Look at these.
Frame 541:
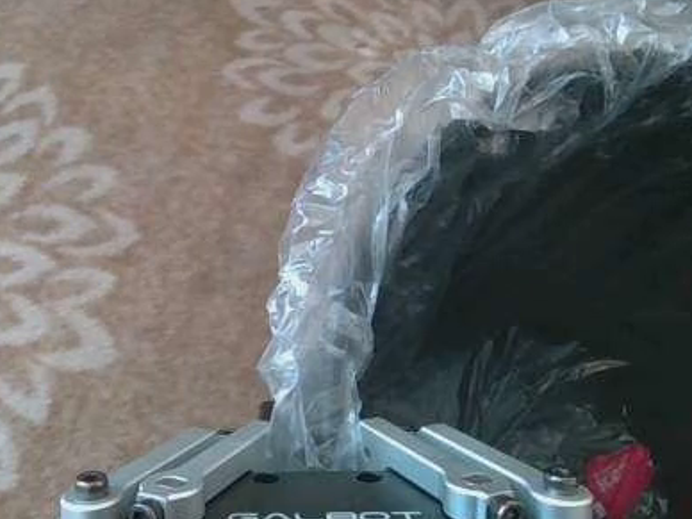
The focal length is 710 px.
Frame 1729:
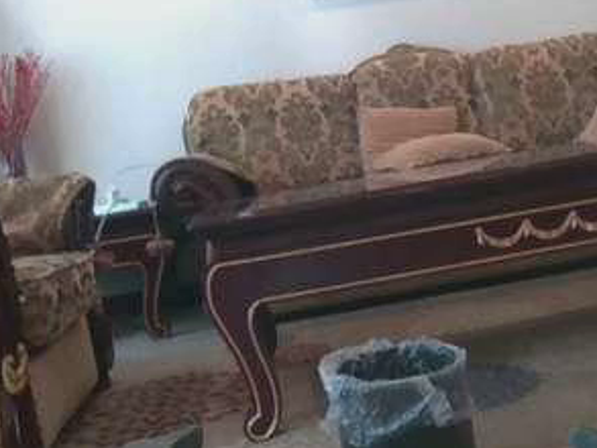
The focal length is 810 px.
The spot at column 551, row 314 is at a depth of 2.472 metres.
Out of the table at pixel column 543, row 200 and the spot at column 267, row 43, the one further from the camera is the spot at column 267, row 43.
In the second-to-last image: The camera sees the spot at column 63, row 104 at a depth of 0.582 metres.
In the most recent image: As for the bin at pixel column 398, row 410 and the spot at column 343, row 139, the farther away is the spot at column 343, row 139.
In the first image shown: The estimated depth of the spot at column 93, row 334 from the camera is 0.484 metres.
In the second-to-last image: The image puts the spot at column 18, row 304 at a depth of 0.480 metres.
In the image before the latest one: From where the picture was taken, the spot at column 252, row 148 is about 0.609 metres away.
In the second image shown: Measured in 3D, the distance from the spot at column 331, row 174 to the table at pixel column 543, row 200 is 1.770 metres.
